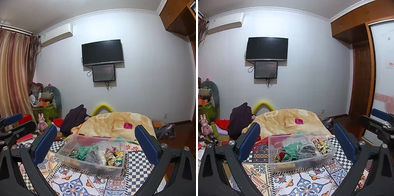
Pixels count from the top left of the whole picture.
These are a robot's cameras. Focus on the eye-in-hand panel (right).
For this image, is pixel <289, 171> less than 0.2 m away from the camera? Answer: no
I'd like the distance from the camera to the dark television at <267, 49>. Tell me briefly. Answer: The dark television at <267, 49> sits about 1.37 m away.
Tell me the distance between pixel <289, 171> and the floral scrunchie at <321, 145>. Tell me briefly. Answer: 0.17 m or so.
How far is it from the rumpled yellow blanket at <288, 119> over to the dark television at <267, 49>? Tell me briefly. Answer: ~1.21 m
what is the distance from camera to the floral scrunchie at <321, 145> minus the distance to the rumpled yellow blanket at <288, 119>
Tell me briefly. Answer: I'd say -0.55 m.
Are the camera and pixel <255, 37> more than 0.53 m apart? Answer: yes
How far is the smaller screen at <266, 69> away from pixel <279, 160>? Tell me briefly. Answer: Somewhere around 1.41 m.
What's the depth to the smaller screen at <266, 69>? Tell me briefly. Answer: Estimated at 1.44 m.
